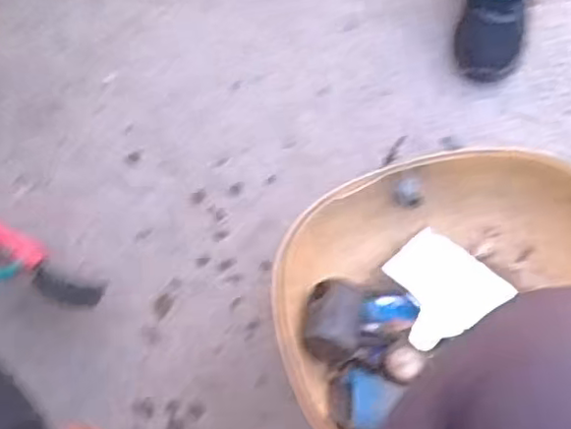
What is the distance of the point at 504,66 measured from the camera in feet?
2.899

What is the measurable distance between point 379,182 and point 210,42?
1.277ft

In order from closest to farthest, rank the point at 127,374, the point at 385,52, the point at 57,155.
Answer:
the point at 127,374, the point at 57,155, the point at 385,52

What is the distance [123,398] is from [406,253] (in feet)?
1.170

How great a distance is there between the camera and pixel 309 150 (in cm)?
85.4

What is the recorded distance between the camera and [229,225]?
2.600 ft

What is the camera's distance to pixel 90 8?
950mm

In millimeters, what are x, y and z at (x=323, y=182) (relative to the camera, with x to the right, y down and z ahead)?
(50, -42, 830)

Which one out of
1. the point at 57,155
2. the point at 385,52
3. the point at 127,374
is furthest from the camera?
the point at 385,52

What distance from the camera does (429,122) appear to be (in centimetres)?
87.1

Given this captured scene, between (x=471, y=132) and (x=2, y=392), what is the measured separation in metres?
0.667

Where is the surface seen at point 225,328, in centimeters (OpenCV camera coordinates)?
(-7.1, 13.3, 74.1)

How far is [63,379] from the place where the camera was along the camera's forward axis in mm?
694

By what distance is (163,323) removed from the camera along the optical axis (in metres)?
0.742

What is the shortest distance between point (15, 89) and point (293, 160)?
0.408 m

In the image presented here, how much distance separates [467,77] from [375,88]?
128mm

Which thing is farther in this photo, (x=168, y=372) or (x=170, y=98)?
(x=170, y=98)

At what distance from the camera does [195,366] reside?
72.0cm

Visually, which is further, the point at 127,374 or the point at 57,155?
the point at 57,155

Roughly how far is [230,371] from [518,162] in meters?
0.400

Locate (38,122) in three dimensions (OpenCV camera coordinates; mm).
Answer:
(-342, -128, 861)

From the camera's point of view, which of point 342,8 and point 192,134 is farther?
point 342,8

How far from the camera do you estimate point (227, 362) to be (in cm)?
72.4
